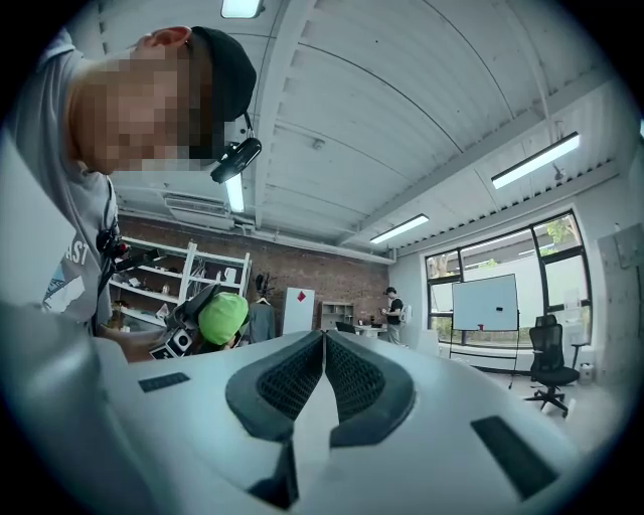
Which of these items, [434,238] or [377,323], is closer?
[434,238]

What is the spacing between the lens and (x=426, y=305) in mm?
3349

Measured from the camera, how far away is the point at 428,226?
2817 mm

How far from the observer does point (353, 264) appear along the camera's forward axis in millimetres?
4132

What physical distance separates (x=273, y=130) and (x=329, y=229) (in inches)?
93.87

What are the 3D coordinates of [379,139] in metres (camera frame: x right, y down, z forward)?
(0.584, -1.210, 1.273)

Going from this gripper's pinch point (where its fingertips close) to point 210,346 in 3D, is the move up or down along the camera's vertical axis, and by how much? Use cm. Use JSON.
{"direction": "down", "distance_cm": 11.3}

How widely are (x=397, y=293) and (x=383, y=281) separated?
55.5cm

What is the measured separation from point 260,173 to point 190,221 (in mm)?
2298

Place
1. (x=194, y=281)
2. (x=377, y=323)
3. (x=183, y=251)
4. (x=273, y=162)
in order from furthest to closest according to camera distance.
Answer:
(x=377, y=323) > (x=194, y=281) > (x=183, y=251) > (x=273, y=162)

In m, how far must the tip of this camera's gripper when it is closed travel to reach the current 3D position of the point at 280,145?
1.921

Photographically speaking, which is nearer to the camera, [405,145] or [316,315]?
[405,145]

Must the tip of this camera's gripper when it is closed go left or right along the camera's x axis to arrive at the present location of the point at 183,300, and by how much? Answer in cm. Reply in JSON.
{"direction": "left", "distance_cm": 224.5}

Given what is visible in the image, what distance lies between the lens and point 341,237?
3.651 meters

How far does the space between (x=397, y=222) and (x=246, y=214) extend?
313.2 cm

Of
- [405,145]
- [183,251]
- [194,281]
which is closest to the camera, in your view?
[405,145]

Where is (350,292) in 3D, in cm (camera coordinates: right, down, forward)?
(73.7, 91.1, 391.3)

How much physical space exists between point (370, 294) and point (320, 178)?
132.36 inches

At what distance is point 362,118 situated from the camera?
1086 mm

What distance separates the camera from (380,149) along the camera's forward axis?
1.390m

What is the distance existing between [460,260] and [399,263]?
65.65 inches

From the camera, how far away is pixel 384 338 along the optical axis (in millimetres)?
3516

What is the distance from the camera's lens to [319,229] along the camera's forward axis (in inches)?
136.02

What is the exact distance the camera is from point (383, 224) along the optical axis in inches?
117.11

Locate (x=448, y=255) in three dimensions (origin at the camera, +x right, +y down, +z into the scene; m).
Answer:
(3.089, -0.040, 3.130)

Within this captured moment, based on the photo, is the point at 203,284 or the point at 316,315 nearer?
the point at 203,284

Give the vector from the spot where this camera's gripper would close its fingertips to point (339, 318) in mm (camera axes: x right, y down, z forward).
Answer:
(420, 1427, 3443)
